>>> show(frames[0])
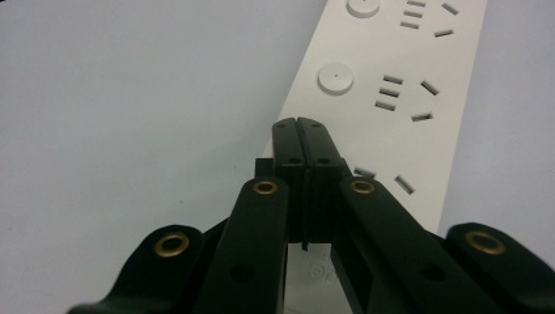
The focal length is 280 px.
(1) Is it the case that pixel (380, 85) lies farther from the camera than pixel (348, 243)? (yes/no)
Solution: Yes
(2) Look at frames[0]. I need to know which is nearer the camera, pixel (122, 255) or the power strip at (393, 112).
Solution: The power strip at (393, 112)
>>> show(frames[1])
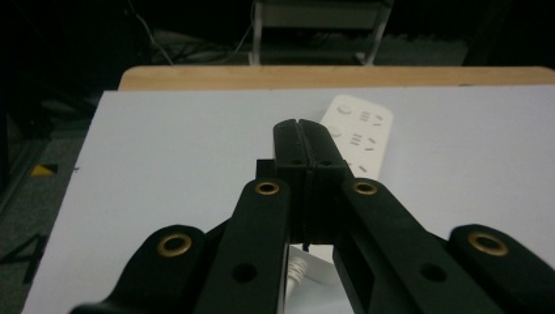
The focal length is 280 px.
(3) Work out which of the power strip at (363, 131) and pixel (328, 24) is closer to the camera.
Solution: The power strip at (363, 131)
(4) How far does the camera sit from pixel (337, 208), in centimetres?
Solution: 8.2 cm
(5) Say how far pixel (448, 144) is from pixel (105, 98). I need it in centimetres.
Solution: 40.4 cm
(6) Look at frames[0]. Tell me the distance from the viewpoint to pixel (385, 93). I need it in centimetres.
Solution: 11.7 cm
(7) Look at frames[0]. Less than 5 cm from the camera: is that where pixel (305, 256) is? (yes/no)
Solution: No
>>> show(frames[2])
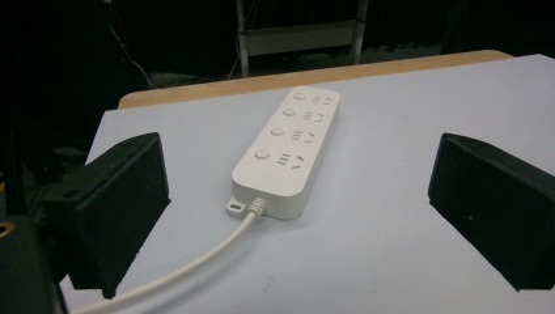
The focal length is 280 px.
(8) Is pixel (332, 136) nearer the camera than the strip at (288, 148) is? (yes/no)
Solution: No
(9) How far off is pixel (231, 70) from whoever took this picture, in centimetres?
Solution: 198.4 cm
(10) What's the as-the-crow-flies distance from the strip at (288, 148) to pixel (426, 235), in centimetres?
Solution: 14.3 cm
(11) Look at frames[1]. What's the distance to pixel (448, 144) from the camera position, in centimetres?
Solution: 33.3 cm
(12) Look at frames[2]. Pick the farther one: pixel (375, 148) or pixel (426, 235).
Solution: Pixel (375, 148)
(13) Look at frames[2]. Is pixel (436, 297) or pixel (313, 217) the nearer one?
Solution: Pixel (436, 297)
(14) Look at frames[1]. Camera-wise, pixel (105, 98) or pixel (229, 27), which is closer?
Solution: Pixel (105, 98)
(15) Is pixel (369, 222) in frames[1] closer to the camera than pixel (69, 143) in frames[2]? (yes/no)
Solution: Yes
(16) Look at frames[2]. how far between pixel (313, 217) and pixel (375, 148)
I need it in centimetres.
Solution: 13.3 cm
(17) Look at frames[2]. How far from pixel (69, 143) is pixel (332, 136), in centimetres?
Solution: 129.3 cm
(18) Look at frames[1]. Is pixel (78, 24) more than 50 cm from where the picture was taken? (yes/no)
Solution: Yes
